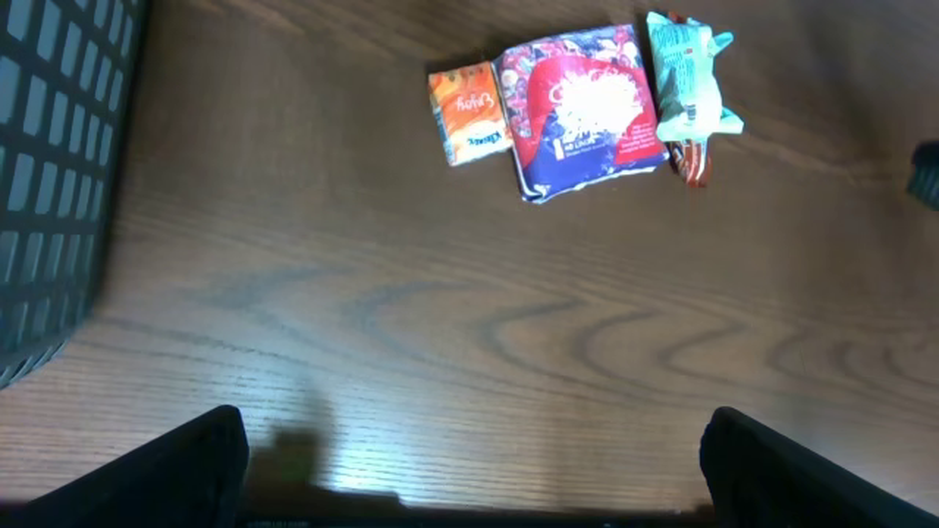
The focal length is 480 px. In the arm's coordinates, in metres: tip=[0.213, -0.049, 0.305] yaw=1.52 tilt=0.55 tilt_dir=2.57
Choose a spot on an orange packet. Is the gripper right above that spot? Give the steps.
Orange packet: at (464, 90)
Where the gripper would land: (362, 308)
Error right in the image ≈ 0.076 m
Error up in the image ≈ 0.179 m
Image right, in the arm's axes = (cos(yaw), sin(yaw)) = (cos(1.52), sin(1.52)) = (0.051, 0.999)
Image up, in the arm's axes = (-sin(yaw), cos(yaw)) = (-0.999, 0.051)
Move = error right × image right + error up × image up = 0.076 × (0.051, 0.999) + 0.179 × (-0.999, 0.051) = (-0.175, 0.085) m
Target = tip + move = (0.213, -0.049) + (-0.175, 0.085) = (0.038, 0.036) m
Distance to move = √((-0.175)² + 0.085²) = 0.195 m
Lined up (within 0.02 m)? 0.195 ≥ 0.02, so no
